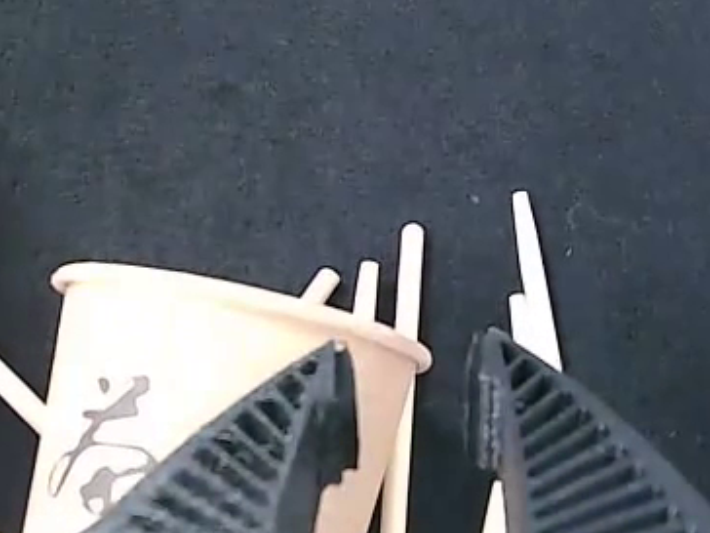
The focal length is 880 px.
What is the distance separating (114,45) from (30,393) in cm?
10.6

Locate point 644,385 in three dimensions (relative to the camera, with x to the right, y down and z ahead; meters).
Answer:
(0.068, 0.028, 0.206)

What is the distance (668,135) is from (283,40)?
11.3 cm

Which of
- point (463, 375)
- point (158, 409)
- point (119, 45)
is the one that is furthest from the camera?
point (119, 45)

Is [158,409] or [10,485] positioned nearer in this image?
[158,409]

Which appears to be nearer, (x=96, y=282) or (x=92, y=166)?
(x=96, y=282)

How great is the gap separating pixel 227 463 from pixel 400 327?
11.5 centimetres

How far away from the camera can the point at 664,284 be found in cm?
21.4

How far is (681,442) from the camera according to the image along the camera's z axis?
19.9cm

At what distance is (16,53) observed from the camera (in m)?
0.273

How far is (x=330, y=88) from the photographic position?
0.825 feet

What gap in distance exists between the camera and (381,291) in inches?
8.85

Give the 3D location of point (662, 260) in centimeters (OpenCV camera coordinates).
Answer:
(7.7, -0.1, 21.7)

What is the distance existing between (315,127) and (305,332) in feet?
0.343

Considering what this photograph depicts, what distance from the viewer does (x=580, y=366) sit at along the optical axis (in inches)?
8.25

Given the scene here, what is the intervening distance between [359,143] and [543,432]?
0.478 feet

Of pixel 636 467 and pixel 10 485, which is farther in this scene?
pixel 10 485

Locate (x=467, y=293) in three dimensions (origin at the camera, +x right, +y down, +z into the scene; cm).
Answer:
(2.8, 0.7, 22.1)

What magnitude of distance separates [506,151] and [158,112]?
10.0 centimetres

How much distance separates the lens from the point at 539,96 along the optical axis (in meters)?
0.240

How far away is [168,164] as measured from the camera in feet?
0.820

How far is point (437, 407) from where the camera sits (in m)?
0.211

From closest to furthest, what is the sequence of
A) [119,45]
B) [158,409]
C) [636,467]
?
[636,467] < [158,409] < [119,45]
